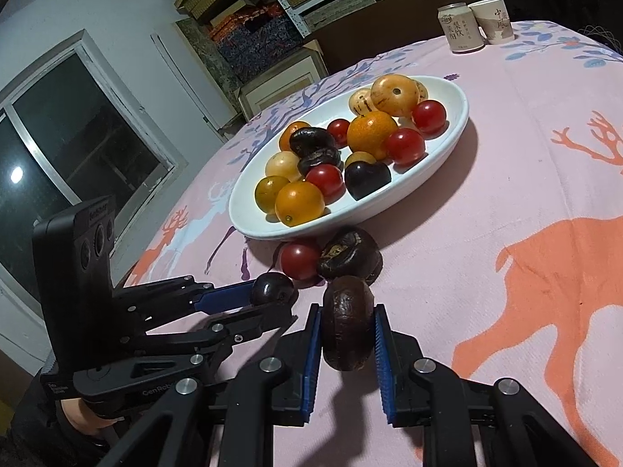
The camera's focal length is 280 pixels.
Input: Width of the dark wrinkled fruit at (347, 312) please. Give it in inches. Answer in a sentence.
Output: Width-wise, the dark wrinkled fruit at (347, 312) comes in at 0.9in.
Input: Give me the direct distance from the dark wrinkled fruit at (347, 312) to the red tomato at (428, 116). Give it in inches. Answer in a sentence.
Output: The distance from the dark wrinkled fruit at (347, 312) to the red tomato at (428, 116) is 7.3in.
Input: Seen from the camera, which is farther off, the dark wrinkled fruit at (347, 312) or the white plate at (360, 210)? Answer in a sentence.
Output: Between the white plate at (360, 210) and the dark wrinkled fruit at (347, 312), the one that lies farther from the camera is the white plate.
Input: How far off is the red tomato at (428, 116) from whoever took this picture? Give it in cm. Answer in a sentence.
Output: The z-distance from the camera to the red tomato at (428, 116) is 21.5cm.
